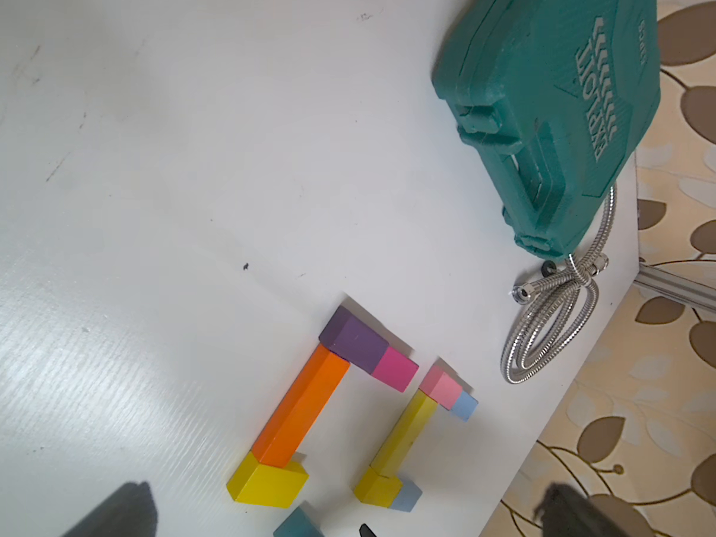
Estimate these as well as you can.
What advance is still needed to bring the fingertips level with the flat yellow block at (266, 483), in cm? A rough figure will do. I'd say 14 centimetres.
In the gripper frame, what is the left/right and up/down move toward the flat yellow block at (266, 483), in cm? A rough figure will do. Move 6 centimetres left and 17 centimetres down.
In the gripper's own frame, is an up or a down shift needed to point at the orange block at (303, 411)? Move down.
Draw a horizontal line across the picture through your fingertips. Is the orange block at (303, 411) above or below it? The orange block at (303, 411) appears above the fingertips in the picture.
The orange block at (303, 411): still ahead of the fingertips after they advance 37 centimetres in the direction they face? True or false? False.
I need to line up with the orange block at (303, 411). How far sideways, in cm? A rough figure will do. For the orange block at (303, 411): 3 centimetres left.
